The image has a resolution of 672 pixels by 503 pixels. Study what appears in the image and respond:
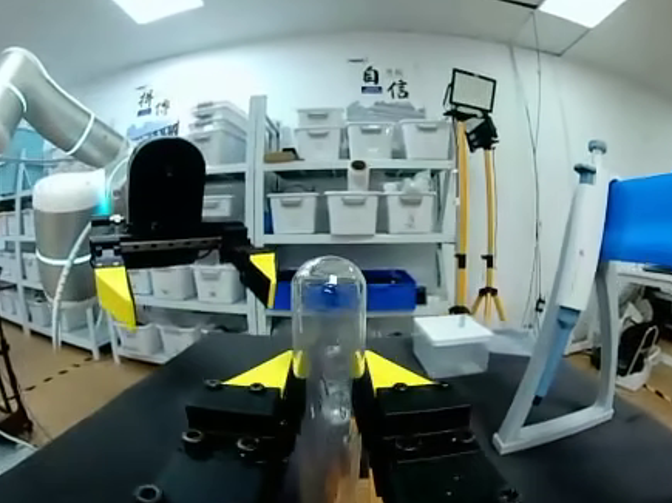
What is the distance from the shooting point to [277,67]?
227.1cm

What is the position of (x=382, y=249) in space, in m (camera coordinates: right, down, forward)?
(0.329, -0.016, 2.307)

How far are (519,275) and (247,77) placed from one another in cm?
265.8

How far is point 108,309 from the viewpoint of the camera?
0.16 metres

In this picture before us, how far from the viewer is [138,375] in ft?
5.97

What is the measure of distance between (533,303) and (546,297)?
5.39 inches

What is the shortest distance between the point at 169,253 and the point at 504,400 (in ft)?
1.40

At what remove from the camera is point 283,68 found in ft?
7.45

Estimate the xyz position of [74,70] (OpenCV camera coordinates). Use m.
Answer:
(-2.623, -1.783, 2.081)

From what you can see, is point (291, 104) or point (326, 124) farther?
point (291, 104)

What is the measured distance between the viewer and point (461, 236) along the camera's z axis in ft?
5.45

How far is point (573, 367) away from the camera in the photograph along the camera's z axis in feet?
1.32

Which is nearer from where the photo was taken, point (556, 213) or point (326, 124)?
point (326, 124)

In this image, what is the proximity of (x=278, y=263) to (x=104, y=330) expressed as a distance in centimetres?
157.9

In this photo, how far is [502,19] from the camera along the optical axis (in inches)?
71.26

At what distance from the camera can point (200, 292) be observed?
6.148 feet
